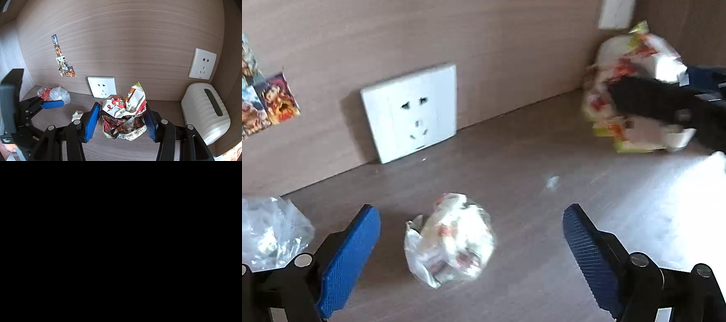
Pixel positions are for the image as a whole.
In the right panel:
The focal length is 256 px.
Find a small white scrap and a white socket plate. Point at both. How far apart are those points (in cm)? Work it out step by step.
Small white scrap: pixel (551, 182), depth ~ 23.4 cm
White socket plate: pixel (410, 112), depth ~ 21.9 cm
Difference in the image plane ~ 14.6 cm
Depth difference = 23.4 - 21.9 = 1.5 cm
Total distance = sqrt(difference in the image plane**2 + depth difference**2) = sqrt(14.6**2 + 1.5**2) = 14.7 cm
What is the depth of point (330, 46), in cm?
15.3
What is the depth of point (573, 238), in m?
0.096
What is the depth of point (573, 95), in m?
0.340
